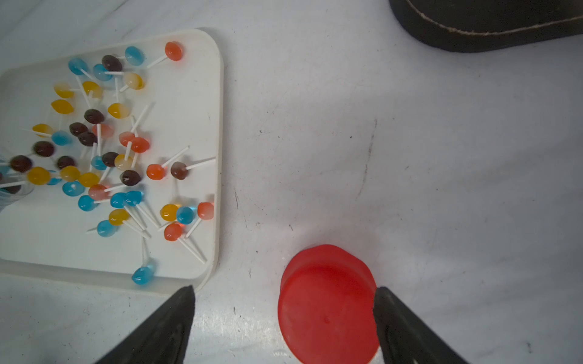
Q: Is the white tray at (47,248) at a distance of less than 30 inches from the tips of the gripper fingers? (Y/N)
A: Y
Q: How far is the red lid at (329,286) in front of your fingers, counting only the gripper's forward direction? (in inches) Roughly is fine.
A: 1 inch
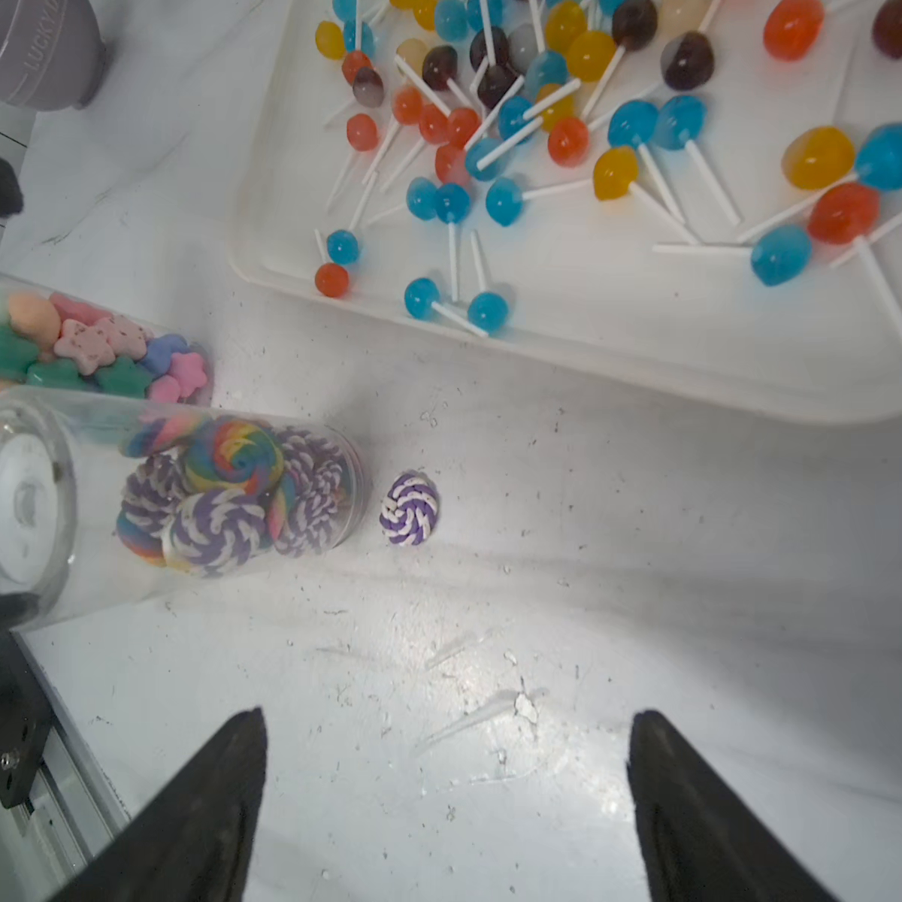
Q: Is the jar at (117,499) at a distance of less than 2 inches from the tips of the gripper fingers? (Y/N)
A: N
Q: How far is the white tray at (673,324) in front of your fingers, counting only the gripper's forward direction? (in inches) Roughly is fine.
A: 4 inches
